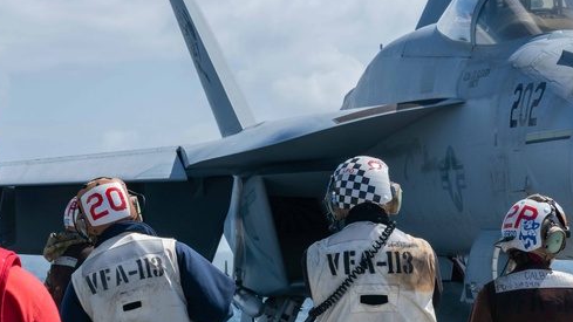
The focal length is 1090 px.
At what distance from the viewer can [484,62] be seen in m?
9.78

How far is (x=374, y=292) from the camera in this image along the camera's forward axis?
5.17 meters

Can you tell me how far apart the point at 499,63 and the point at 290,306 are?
440 cm

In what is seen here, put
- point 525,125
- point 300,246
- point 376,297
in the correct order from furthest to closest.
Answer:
point 300,246 → point 525,125 → point 376,297

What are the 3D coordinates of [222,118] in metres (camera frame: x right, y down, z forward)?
(-1.03, -0.67, 17.52)

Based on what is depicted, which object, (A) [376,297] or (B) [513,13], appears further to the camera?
(B) [513,13]

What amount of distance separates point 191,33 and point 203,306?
43.2ft

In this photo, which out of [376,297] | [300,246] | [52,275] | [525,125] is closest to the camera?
[376,297]

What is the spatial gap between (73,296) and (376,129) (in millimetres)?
5600

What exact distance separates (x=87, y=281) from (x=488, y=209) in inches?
191

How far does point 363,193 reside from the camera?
17.8 ft

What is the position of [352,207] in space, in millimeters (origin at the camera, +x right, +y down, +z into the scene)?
(329, 235, 5456)

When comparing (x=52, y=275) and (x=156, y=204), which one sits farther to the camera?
(x=156, y=204)

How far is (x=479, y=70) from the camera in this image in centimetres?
979

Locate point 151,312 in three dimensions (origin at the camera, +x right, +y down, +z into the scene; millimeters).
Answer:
(-638, 716, 5170)

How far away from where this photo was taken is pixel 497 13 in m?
9.99

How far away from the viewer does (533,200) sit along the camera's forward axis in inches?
222

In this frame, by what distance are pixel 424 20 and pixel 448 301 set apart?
14.1 feet

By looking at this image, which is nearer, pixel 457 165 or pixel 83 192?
pixel 83 192

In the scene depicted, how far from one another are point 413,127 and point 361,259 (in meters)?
5.48

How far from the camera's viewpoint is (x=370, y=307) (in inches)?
203

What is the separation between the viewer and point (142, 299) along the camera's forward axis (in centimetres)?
518

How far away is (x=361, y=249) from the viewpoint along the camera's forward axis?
17.1 ft
